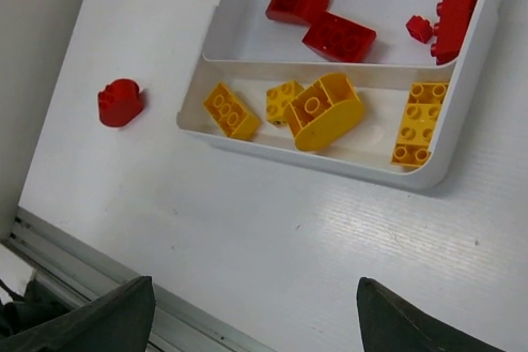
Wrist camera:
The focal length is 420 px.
Prompt: Left/right offset of the red lego at <297, 3> with respect to the end effector? Answer in a sentence.
Response: Taken left-right from the claw, the red lego at <297, 3> is located 2.9 cm right.

Prompt: For the next grasp on the tray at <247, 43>, shift left or shift right? Answer in a sentence.
Response: To reach the tray, the hand has to go left.

Prompt: How far must the jaws travel forward to reach the level of the red lego at <297, 3>? Answer in a sentence.
Response: Counting only the direction the gripper points, the red lego at <297, 3> is ahead of the jaw tips by 32.8 cm.

Prompt: How far into the scene is the tray, counting from the camera? Answer in a sentence.
Response: The distance from the camera to the tray is 44.4 cm.

